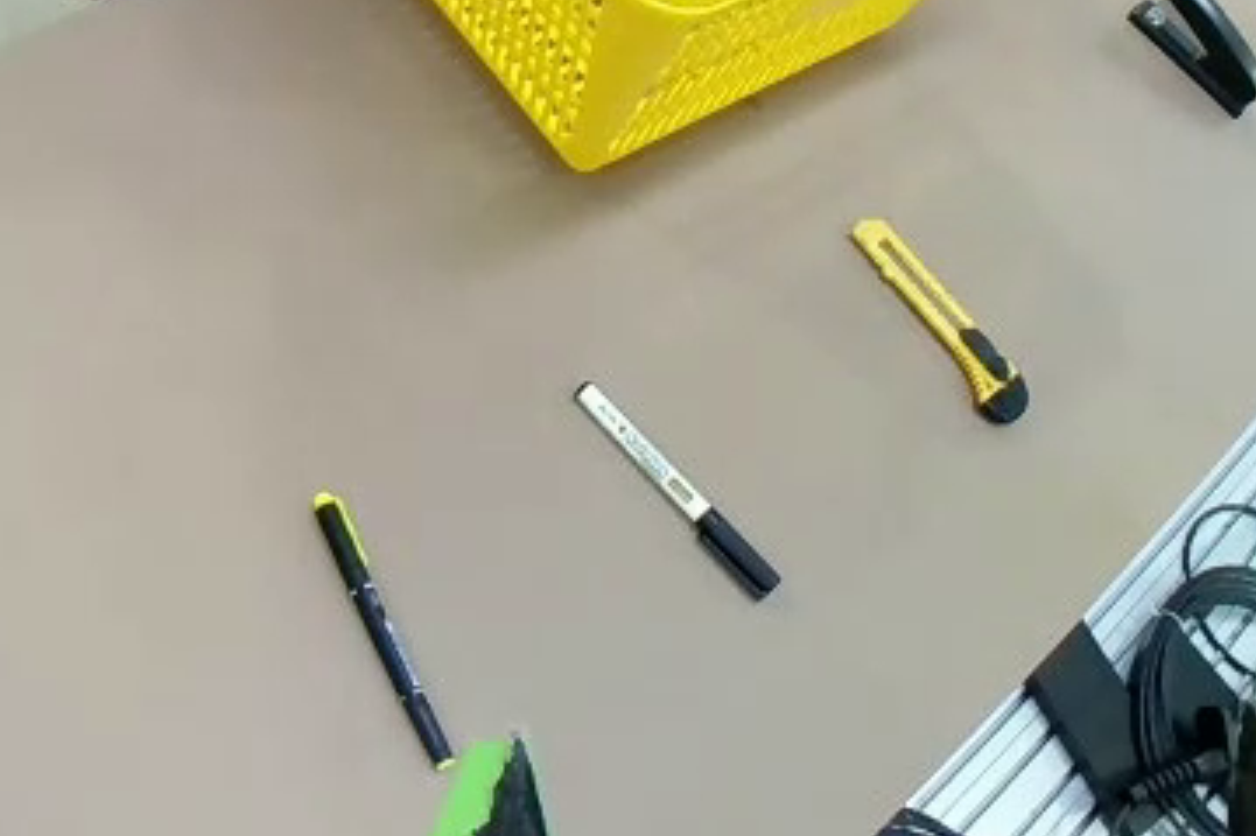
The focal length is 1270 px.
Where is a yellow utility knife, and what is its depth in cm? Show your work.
Position in the image: (1002, 397)
Endpoints: (869, 220), (1016, 416)
Size in pixels = √((1016 − 869)² + (416 − 220)²) = 245 px
True size ≈ 14.3 cm
Depth = focal length × true size / size in pixels = 1270 × 14.3 / 245 = 74.1 cm
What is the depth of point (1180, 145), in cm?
91.1
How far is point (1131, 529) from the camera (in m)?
0.719
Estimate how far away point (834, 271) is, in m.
0.723
